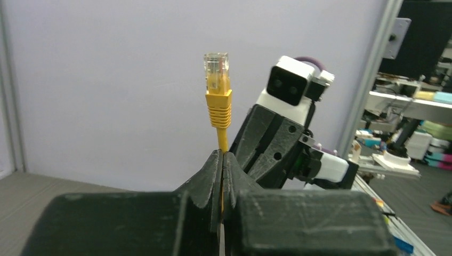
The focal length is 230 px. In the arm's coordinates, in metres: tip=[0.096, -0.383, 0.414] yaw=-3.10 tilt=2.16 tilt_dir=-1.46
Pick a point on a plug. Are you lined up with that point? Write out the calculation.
Plug: pixel (216, 66)
Where the gripper would land if it went straight down: (222, 157)
Gap right in the image ≈ -0.010 m
Gap up in the image ≈ -0.014 m (measured parallel to the ground, though from here the point appears above the landing spot)
Image right, in the arm's axes = (cos(yaw), sin(yaw)) = (cos(-3.10), sin(-3.10)) = (-0.999, -0.042)
Image up, in the arm's axes = (-sin(yaw), cos(yaw)) = (0.042, -0.999)
Move = gap right × image right + gap up × image up = -0.010 × (-0.999, -0.042) + (-0.014) × (0.042, -0.999) = (0.009, 0.014) m
New position = tip + move = (0.096, -0.383) + (0.009, 0.014) = (0.105, -0.369) m
Distance to move = √(0.009² + 0.014²) = 0.017 m
Lined up (within 0.02 m)? 0.017 < 0.02, so yes
